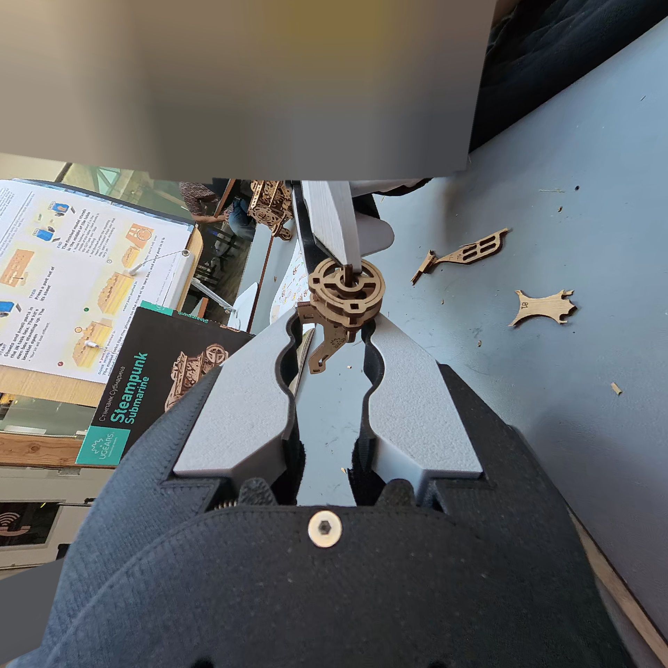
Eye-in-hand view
Depth to the surface at (596, 426), please. Reply in plain English.
Answer: As far as I can tell, the surface at (596, 426) is 0.108 metres from the camera.
Of the surface at (509, 269) and the surface at (360, 286), is the latter farther from the camera? Yes or no?
Answer: no
What is the Euclidean distance between the surface at (509, 269) and the surface at (360, 286)? Reply in plain English.
Answer: The surface at (360, 286) lies at a distance from the surface at (509, 269) of about 0.098 metres.
Can you tell how far the surface at (572, 299) is from the camera? Reply in plain English.
Answer: The distance between the camera and the surface at (572, 299) comes out to 0.127 metres.
Between the surface at (60, 333) and the surface at (635, 195), which is nearer the lens? Reply in plain English.
Answer: Looking at the surface at (635, 195) and the surface at (60, 333), what sits nearer the lens is the surface at (635, 195).
Camera distance of the surface at (102, 180)? Reply in plain English.
Answer: The surface at (102, 180) has a depth from the camera of 3.860 metres.
